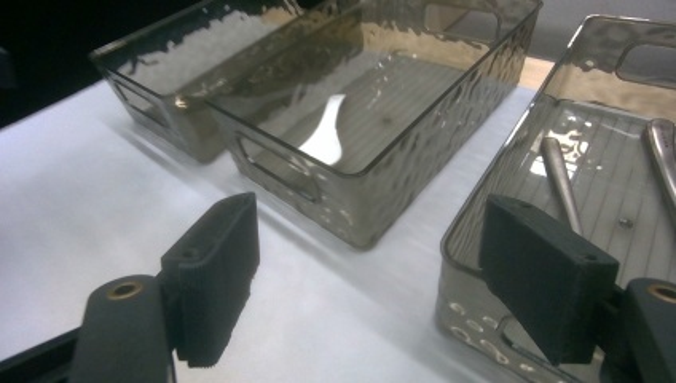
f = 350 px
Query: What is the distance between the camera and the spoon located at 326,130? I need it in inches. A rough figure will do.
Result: Roughly 12 inches.
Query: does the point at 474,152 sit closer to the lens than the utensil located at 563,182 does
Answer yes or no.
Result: No.
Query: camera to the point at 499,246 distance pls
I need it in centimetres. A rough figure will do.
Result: It's roughly 9 centimetres from the lens.
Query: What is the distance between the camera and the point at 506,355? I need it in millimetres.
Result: Approximately 168 millimetres.
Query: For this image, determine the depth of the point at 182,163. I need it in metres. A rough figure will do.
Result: About 0.33 metres.
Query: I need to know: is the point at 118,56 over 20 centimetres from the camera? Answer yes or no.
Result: Yes.
